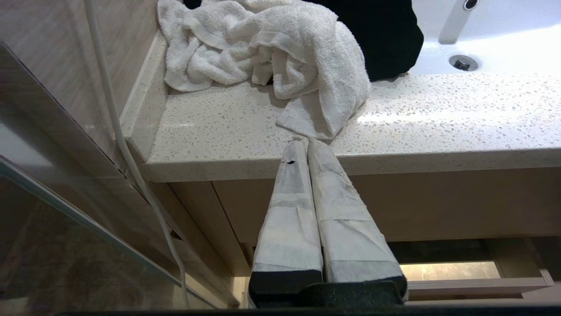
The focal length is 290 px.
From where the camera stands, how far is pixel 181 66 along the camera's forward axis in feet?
1.172

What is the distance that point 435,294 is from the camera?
2.380 feet

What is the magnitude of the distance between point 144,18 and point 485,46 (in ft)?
2.424

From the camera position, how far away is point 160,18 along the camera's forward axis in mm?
371

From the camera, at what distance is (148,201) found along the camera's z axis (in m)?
0.332

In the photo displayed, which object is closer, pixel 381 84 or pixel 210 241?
pixel 381 84

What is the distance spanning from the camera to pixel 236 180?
0.396m

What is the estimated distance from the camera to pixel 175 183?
0.398m

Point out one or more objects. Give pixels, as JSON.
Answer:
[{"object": "light-wood drawer", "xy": [456, 278]}]

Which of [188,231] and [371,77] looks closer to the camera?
[371,77]

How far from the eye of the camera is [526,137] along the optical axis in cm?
31.7

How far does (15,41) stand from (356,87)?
282 mm

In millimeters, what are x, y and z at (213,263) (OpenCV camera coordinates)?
(-149, 219, 627)

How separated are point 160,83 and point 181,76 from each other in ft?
0.097

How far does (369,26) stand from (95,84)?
1.060ft

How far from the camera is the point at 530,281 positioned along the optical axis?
2.222ft

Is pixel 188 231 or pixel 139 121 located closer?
pixel 139 121

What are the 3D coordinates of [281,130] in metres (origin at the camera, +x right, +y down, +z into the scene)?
(0.000, -0.039, 0.329)
